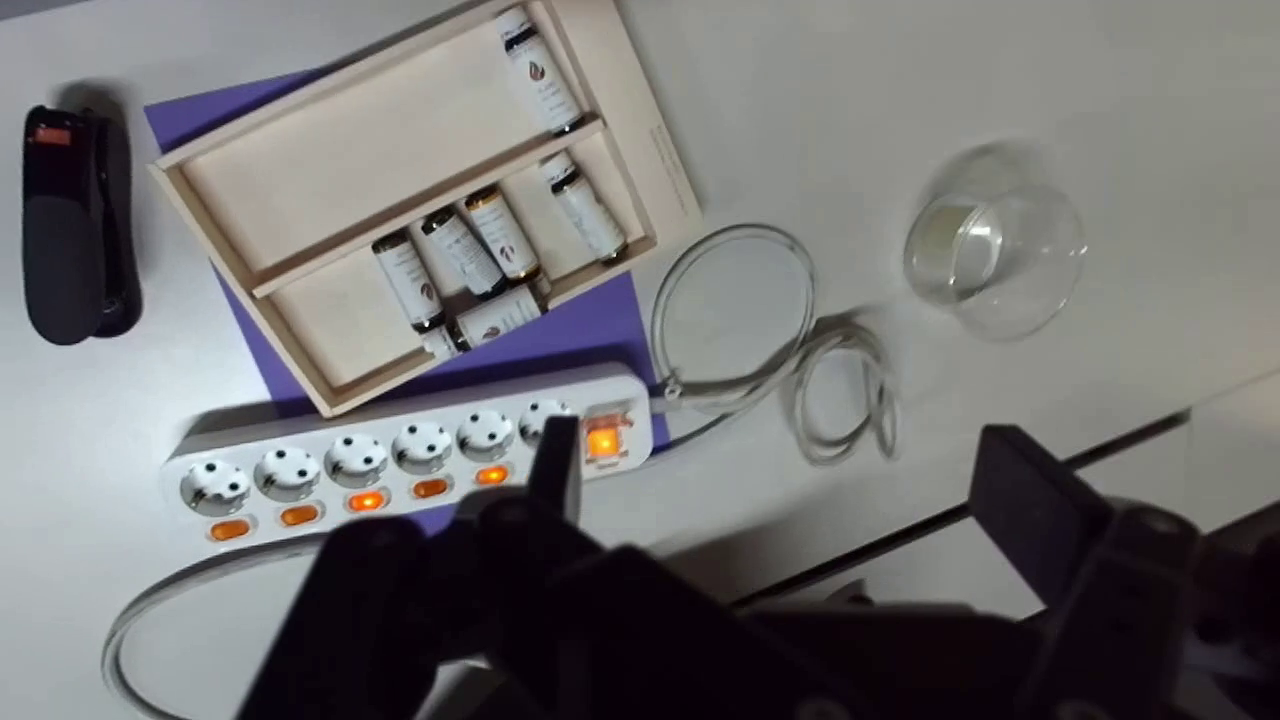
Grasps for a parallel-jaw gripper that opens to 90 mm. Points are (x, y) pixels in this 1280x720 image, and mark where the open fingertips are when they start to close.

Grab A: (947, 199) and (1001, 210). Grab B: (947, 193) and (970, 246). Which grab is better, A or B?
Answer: B

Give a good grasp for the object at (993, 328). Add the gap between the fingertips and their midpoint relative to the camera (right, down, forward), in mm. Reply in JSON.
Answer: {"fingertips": [[967, 173], [981, 236]], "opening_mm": 54, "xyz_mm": [264, -126, 585]}

